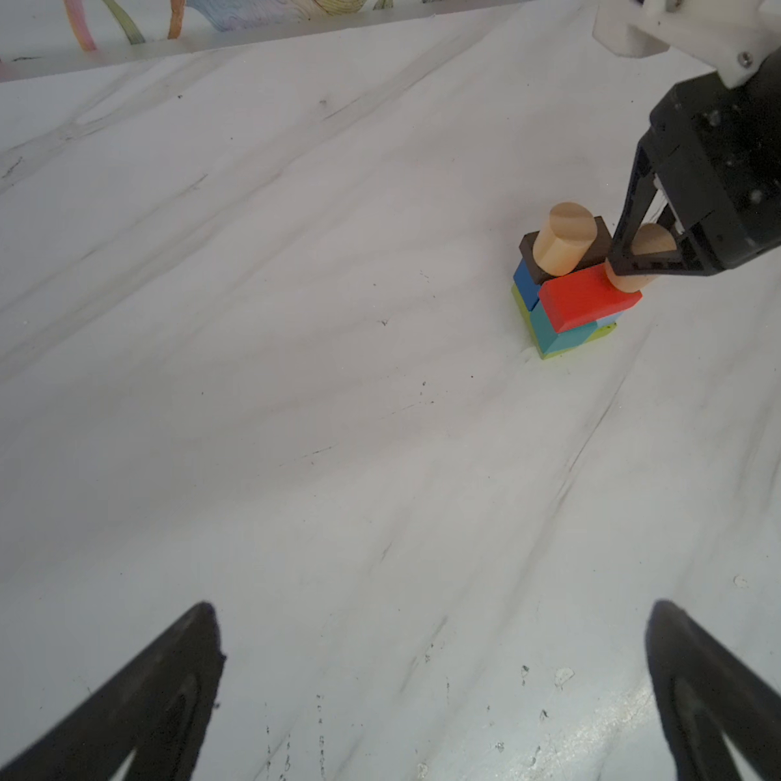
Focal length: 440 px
To center the tan cylinder at (569,232) on the tool axis, the gripper moves 3.2 in right and 1.8 in up.
